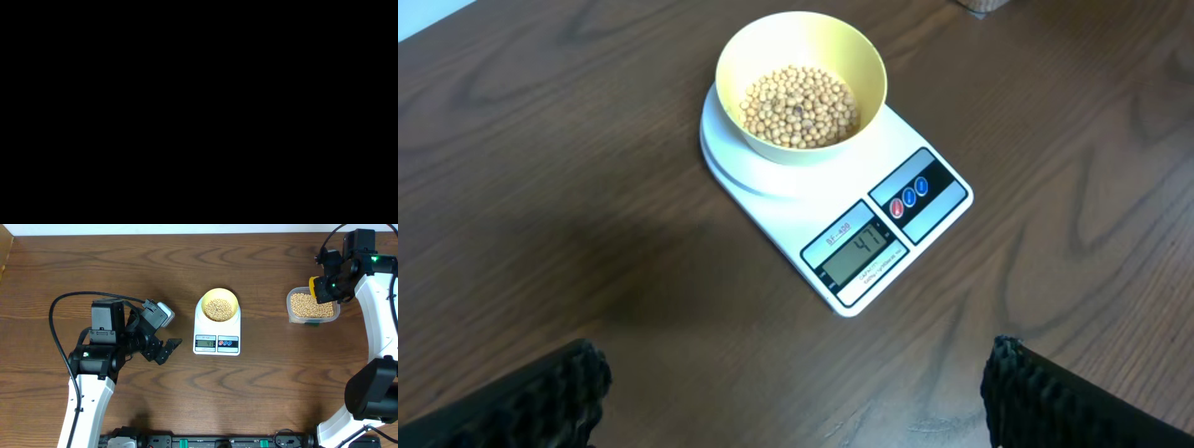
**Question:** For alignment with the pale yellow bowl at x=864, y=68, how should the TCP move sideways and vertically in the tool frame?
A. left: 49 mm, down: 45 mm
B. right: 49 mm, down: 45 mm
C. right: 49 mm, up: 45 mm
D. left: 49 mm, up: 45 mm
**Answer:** C. right: 49 mm, up: 45 mm

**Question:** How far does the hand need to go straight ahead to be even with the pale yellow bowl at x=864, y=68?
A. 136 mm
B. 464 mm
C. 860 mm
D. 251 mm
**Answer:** D. 251 mm

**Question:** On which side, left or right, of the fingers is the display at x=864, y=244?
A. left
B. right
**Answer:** B. right

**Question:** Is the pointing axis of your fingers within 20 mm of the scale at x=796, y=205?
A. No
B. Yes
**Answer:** A. No

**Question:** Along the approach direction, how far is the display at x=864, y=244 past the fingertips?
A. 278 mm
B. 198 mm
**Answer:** B. 198 mm

